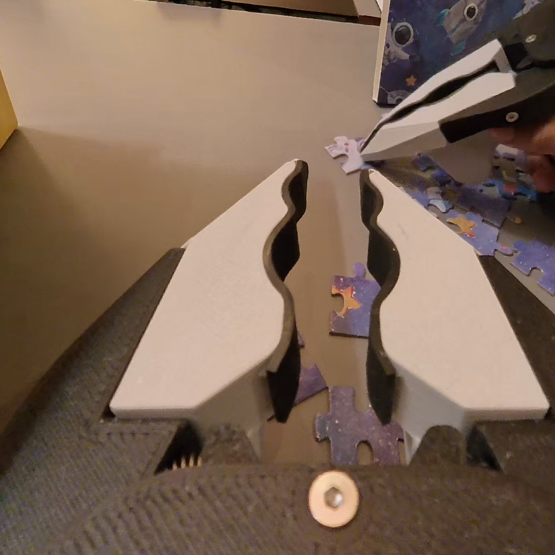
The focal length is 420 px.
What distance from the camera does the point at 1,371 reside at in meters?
0.185

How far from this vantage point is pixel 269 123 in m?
0.278

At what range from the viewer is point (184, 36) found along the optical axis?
1.091 feet

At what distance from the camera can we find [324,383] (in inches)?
7.20

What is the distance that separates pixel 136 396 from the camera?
0.073 metres

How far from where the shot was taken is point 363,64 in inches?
12.97

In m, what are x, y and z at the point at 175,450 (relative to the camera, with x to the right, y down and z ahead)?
(-0.013, 0.023, 0.067)

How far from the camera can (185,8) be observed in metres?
0.360

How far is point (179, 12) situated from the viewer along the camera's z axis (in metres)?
0.353

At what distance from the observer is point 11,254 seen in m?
0.213
